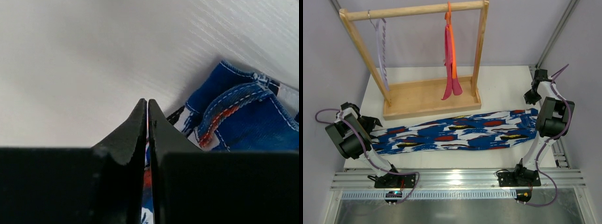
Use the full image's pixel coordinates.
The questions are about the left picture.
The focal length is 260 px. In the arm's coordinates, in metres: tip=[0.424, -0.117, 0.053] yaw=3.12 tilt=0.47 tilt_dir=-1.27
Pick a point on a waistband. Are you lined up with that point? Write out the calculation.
Waistband: pixel (255, 121)
Spot straight below the gripper: (156, 75)
Error right in the picture ≈ 0.064 m
Error up in the picture ≈ -0.009 m
Picture right, in the arm's axes = (cos(yaw), sin(yaw)) = (cos(3.12), sin(3.12)) = (-1.000, 0.022)
Picture up, in the arm's axes = (-sin(yaw), cos(yaw)) = (-0.022, -1.000)
Move = error right * picture right + error up * picture up = 0.064 * (-1.000, 0.022) + (-0.009) * (-0.022, -1.000) = (-0.064, 0.010) m
Target = tip + move = (0.424, -0.117) + (-0.064, 0.010) = (0.360, -0.107) m
Length of the move = sqrt((-0.064)^2 + 0.010^2) = 0.065 m
Lined up (within 0.02 m)? 0.065 >= 0.02, so no
